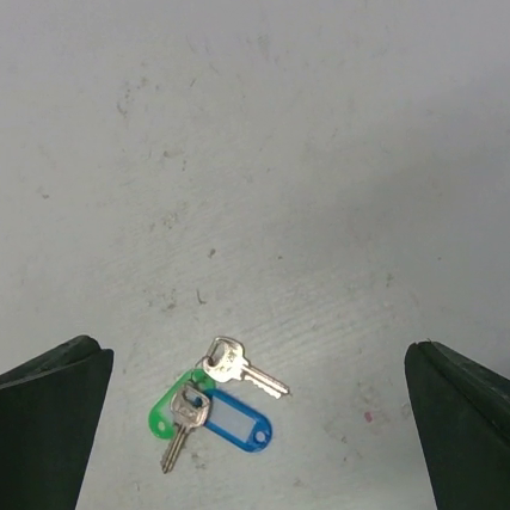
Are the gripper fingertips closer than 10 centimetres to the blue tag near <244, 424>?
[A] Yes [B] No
B

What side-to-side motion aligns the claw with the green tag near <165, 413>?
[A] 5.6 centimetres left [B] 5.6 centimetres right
A

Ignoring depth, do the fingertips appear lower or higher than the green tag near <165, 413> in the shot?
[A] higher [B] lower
A

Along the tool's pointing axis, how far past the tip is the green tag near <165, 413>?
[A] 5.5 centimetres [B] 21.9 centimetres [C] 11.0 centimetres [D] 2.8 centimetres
A

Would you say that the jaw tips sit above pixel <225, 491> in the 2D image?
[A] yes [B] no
A

